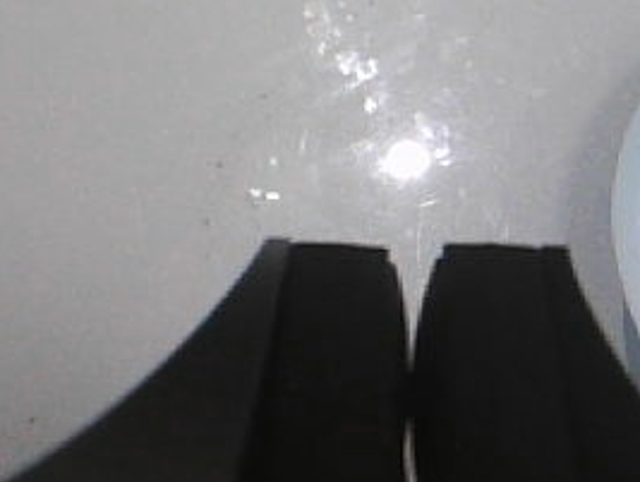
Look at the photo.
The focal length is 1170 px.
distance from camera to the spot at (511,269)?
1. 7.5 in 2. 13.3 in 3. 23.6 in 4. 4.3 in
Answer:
4
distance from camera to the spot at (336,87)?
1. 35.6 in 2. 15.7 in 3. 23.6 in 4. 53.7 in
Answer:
2
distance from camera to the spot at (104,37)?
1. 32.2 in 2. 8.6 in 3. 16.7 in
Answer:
3
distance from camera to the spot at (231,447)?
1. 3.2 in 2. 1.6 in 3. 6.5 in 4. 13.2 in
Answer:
1
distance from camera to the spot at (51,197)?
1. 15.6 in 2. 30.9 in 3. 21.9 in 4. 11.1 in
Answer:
1
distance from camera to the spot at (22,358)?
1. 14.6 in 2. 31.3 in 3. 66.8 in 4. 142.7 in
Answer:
1
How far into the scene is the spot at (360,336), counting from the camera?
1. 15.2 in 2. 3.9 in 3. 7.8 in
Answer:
2
